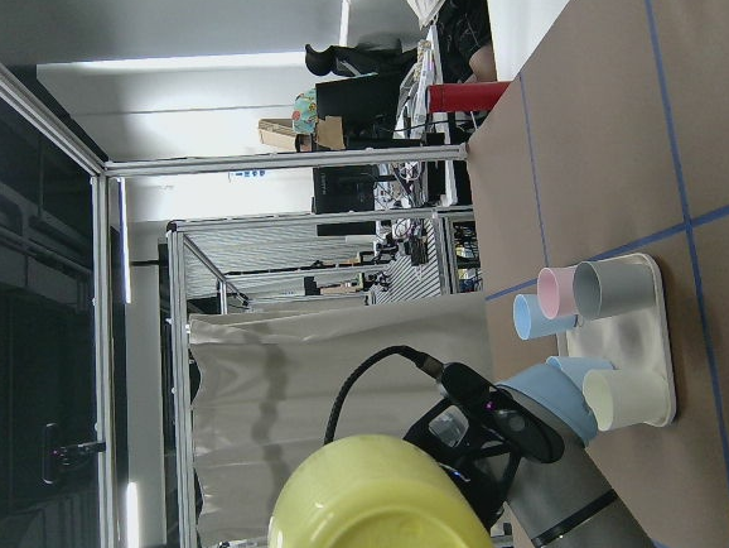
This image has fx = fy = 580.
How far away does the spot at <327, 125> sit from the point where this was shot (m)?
about 2.276 m
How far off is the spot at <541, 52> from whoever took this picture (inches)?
about 40.1 in
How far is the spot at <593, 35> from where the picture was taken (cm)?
about 84.0 cm
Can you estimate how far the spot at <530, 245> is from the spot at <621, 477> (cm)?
about 45.5 cm
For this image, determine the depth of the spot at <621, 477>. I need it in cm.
about 85.7 cm
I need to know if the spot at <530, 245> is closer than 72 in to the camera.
yes
